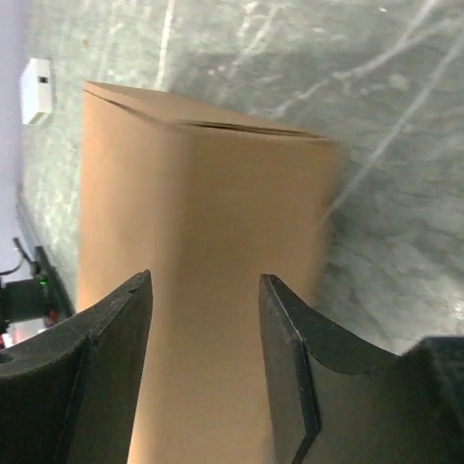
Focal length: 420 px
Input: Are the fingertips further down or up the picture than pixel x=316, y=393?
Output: up
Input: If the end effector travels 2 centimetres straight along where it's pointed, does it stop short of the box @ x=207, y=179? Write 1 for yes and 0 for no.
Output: 1
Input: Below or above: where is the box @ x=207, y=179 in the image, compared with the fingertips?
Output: above
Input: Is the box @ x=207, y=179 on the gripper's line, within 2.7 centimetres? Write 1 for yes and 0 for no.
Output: 1
